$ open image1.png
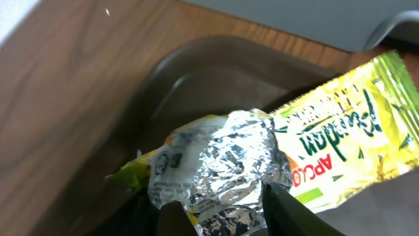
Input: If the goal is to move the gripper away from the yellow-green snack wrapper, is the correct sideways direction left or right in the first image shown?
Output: Left.
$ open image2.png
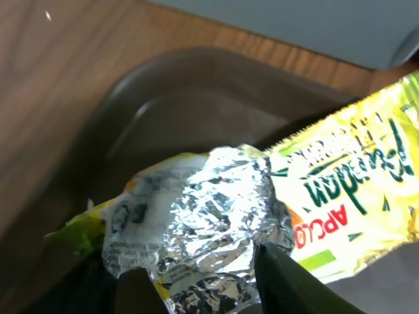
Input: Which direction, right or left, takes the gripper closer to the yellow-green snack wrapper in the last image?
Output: Right.
